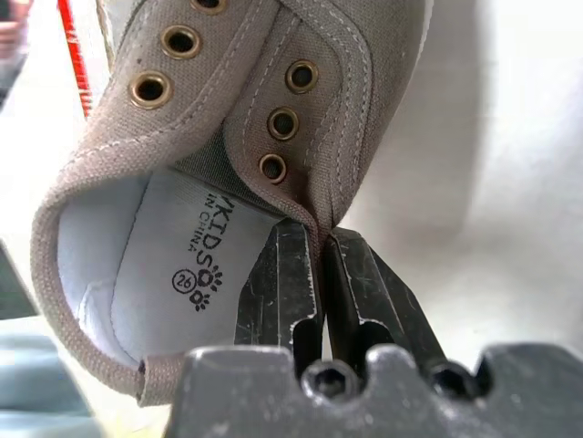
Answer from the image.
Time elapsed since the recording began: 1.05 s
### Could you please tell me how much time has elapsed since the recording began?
1.05 seconds have elapsed since the recording began.

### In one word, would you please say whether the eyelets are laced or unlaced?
Unlaced

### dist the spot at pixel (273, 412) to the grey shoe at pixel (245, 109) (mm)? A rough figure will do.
Straight line: 72 millimeters.

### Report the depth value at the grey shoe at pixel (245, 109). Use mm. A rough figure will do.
About 94 millimeters from the camera.

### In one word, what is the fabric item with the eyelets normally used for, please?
Walking

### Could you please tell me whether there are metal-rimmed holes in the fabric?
Yes, there are.

